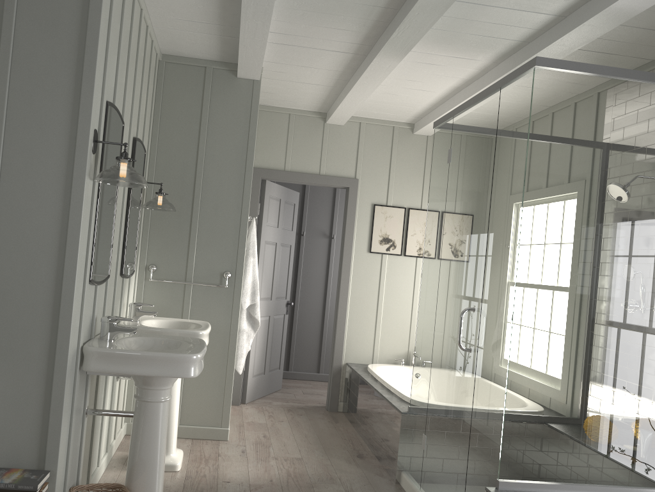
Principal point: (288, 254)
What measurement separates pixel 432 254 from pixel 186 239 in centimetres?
177

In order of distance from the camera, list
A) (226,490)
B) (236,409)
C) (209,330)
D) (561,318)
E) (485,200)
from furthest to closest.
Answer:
(236,409), (209,330), (226,490), (485,200), (561,318)

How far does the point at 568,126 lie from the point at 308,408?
3629mm

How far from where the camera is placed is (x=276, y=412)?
5075mm

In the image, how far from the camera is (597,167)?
8.29 feet

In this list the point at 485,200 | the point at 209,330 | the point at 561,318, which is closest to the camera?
the point at 561,318

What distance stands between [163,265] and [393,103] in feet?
7.75

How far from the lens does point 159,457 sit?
2.76m

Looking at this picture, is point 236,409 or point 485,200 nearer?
point 485,200

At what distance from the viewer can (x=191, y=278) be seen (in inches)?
164

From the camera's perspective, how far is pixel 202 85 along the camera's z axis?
13.7 feet

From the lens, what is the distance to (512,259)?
2535 millimetres

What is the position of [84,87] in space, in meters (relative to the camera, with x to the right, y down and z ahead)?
(-0.85, -0.70, 2.36)

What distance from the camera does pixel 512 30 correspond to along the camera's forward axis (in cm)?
320

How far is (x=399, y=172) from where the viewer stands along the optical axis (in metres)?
5.39

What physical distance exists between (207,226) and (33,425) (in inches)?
82.6

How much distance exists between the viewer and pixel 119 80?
2888mm

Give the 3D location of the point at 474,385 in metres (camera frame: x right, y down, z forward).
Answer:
(0.92, 0.64, 2.78)

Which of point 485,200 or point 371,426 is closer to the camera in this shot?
point 485,200

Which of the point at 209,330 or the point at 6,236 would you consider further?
the point at 209,330

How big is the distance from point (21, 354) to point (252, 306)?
7.20ft

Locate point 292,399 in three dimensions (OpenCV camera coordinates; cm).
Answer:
(5, 144, 563)

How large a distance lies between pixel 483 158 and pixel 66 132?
6.61 ft
